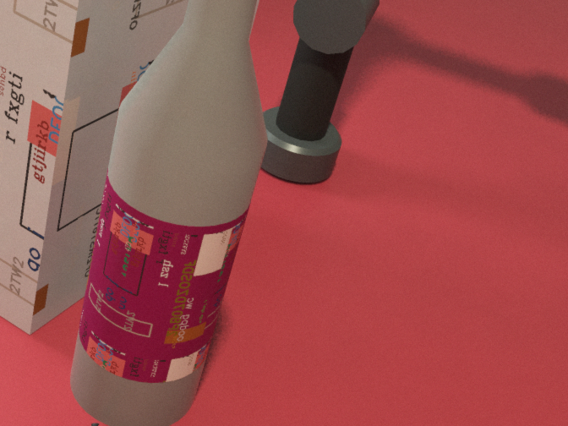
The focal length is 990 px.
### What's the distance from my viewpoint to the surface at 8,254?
Looks like 58.9 cm.

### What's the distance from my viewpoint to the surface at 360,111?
Looks like 96.8 cm.

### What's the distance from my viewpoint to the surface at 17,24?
Looks like 51.2 cm.

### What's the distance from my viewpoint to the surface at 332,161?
Looks like 83.3 cm.

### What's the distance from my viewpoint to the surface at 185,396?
Looks like 57.4 cm.

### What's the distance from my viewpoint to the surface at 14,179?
Looks like 56.0 cm.

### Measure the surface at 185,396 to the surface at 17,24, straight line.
22.8 cm or so.

